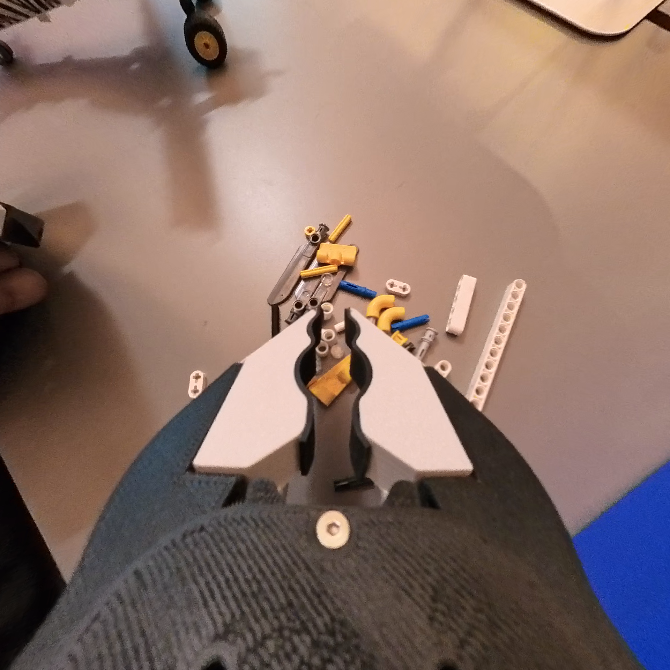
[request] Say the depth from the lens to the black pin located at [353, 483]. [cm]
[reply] It's about 14.4 centimetres away.
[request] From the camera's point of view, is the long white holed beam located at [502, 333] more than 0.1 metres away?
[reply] yes
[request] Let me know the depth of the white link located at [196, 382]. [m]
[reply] Maybe 0.161 metres.
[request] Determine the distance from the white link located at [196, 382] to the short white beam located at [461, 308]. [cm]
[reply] ~16.0 centimetres
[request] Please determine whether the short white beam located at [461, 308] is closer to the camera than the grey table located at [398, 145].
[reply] yes
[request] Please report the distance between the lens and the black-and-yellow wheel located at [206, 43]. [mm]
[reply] Looks like 218 millimetres.
